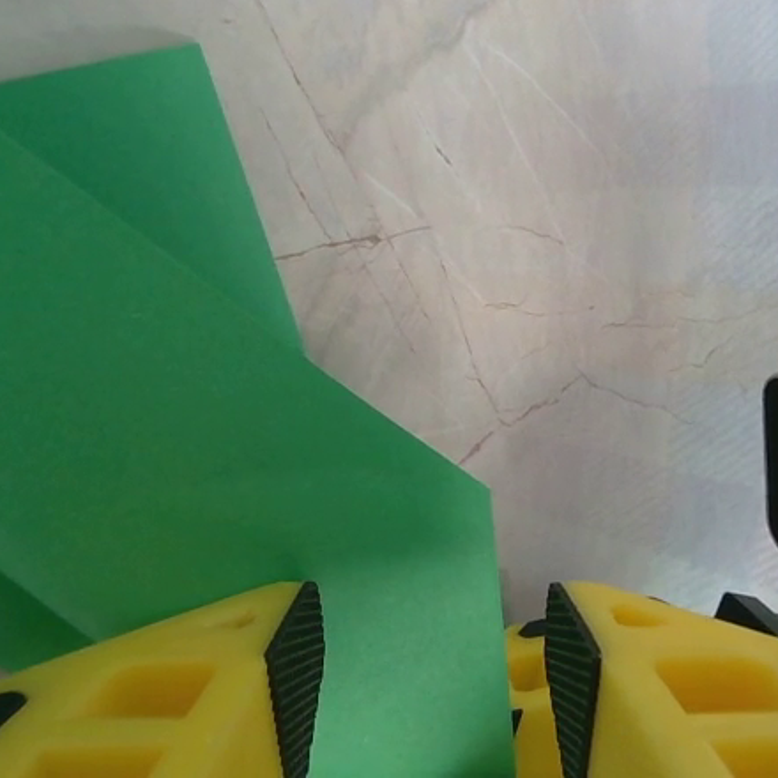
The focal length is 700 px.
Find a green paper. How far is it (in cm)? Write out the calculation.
Pixel: (85, 414)
Edges: (47, 606), (256, 323)
Span in the image = √((256 − 47)² + (606 − 323)²) = 352 px
Actual span ≈ 4.1 cm
Distance = focal length × actual span / span in the image = 700 × 4.1 / 352 = 8.2 cm
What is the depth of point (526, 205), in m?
0.152
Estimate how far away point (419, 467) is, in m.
0.099
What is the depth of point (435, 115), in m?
0.127
